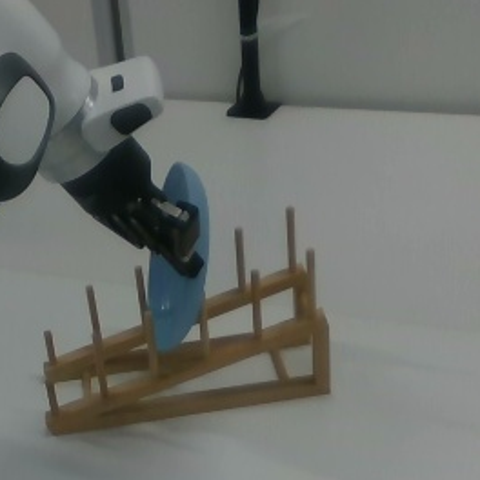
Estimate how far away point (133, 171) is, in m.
0.938
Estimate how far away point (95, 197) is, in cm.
93.9
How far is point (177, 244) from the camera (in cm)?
98.5
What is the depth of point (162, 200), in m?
0.961
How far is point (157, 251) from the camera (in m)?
1.031
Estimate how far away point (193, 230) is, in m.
0.977
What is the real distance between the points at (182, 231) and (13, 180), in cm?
19.1
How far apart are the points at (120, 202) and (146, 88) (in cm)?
10.6
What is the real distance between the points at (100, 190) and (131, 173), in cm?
3.0
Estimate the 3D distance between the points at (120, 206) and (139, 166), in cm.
3.7
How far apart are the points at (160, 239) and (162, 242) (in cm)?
0.4
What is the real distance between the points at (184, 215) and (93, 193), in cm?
8.2
